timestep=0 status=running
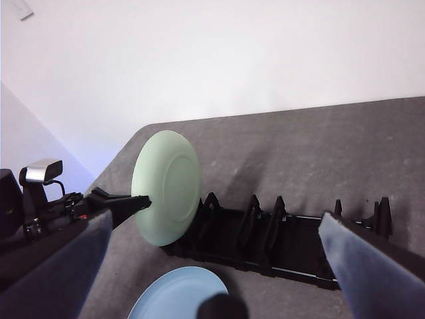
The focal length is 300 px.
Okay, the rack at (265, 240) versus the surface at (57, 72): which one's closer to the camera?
The rack at (265, 240)
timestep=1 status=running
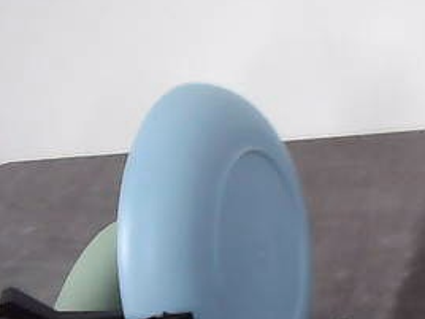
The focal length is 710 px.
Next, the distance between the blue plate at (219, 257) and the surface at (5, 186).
738 millimeters
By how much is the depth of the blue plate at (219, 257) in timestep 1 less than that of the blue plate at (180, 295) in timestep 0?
155 millimeters
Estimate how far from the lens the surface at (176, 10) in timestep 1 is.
869 millimeters
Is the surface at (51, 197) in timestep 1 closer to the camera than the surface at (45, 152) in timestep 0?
Yes
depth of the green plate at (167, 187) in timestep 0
475 millimeters
